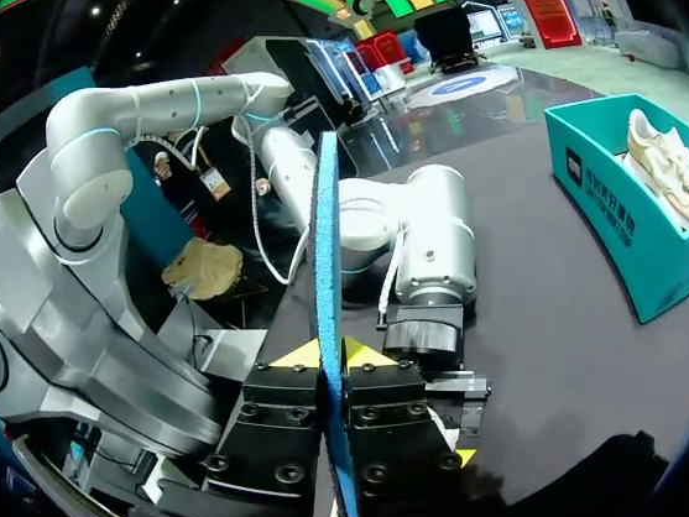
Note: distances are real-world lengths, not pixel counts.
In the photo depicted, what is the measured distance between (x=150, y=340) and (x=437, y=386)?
2.367 feet

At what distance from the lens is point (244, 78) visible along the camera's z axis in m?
0.398

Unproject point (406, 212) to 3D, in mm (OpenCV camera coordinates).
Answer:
(76, -56, 312)

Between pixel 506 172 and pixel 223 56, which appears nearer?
pixel 506 172

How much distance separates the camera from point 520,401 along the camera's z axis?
0.203 metres

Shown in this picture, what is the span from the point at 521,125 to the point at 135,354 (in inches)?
131.86

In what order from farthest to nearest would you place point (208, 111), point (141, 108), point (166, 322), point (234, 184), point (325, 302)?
point (234, 184) → point (166, 322) → point (208, 111) → point (141, 108) → point (325, 302)

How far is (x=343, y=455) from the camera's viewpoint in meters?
0.090

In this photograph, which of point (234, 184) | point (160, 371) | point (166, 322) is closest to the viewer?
point (160, 371)

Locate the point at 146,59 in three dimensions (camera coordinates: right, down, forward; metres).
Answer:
(-3.836, -3.820, 2.831)

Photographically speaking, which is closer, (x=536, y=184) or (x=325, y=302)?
(x=325, y=302)

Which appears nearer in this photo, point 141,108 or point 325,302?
point 325,302

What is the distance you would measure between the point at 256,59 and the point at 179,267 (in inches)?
166.20

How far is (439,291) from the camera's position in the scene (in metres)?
0.259

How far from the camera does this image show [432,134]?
293.4cm

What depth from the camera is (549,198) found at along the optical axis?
0.365m

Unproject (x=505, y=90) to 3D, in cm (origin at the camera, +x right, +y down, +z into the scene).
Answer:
(263.3, -262.1, 296.7)

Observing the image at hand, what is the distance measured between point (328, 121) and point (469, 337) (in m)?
2.682

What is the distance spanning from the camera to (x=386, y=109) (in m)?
4.482

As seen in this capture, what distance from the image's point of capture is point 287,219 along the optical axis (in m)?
1.476

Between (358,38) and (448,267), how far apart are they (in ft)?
24.373

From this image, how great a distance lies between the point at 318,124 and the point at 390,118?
2.282 metres

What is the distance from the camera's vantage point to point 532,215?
1.203ft
